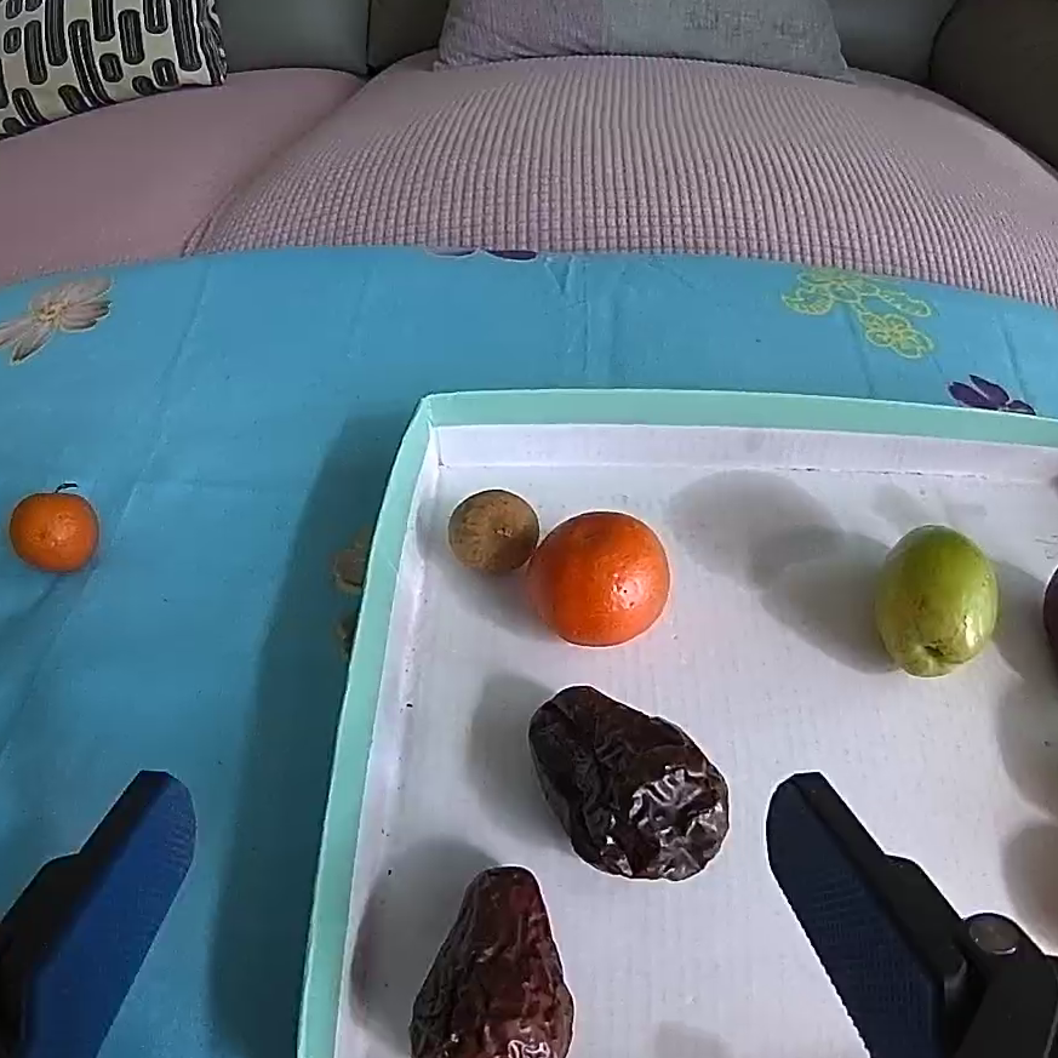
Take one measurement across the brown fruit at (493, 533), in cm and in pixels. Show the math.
Real span ≈ 2.5 cm
Edge pixels: (493, 490), (493, 576)
Apparent span = 576 − 490 = 86 px
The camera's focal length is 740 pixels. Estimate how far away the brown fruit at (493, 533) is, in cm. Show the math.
Distance from the camera = focal length × real span / apparent span = 740 × 2.5 / 86 = 21.5 cm
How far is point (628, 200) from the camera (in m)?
0.39
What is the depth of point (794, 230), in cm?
37.1
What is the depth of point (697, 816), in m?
0.15
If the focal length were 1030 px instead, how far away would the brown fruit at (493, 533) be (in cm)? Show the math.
Distance from the camera = focal length × real span / apparent span = 1030 × 2.5 / 86 = 29.9 cm
